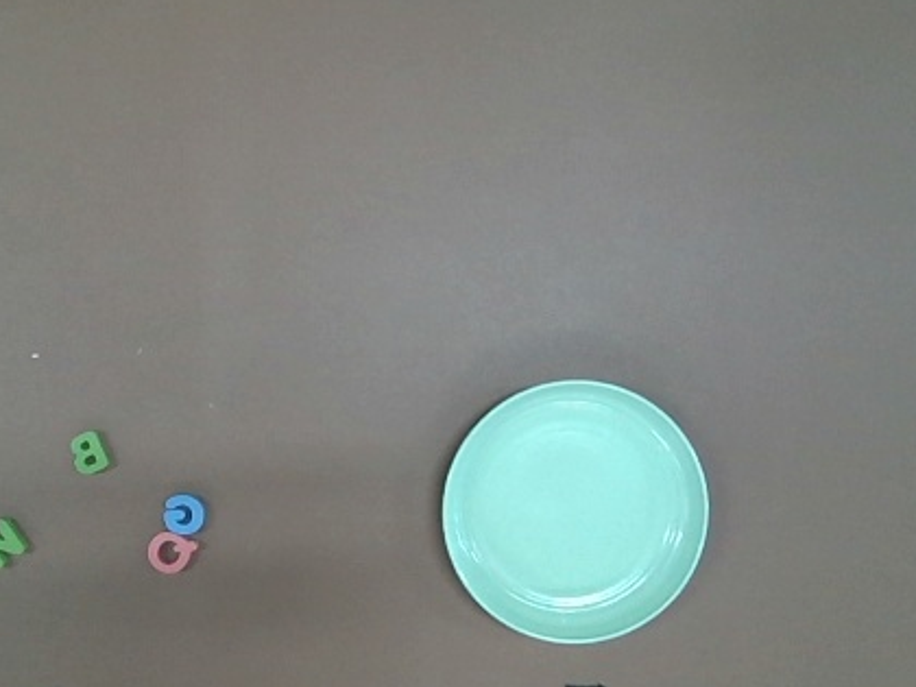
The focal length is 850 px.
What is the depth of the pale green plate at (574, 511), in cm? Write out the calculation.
True size: about 19.8 cm
Edge pixels: (481, 605), (669, 417)
Size in the image = sqrt((669 - 481)^2 + (605 - 417)^2) = 266 px
Distance from the camera = focal length * true size / size in the image = 850 * 19.8 / 266 = 63.3 cm
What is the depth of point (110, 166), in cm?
64.8
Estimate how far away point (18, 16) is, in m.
0.645
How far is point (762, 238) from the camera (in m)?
0.640
